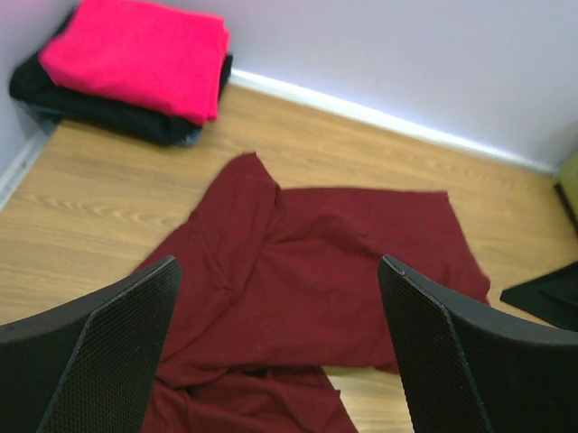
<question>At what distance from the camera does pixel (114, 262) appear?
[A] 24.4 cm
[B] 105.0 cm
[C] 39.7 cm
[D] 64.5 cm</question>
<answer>[C] 39.7 cm</answer>
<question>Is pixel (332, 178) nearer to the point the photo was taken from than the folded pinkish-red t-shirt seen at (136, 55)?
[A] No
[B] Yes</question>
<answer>[A] No</answer>
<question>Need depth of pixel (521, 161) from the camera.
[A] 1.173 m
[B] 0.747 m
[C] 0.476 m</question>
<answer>[B] 0.747 m</answer>
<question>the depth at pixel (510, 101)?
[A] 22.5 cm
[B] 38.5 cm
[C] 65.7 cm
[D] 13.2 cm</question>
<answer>[C] 65.7 cm</answer>
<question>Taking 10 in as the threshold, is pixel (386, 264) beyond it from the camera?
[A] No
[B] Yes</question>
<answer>[A] No</answer>
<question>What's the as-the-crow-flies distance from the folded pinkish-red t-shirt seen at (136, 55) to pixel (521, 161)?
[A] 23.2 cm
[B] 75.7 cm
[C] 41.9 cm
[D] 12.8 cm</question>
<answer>[B] 75.7 cm</answer>
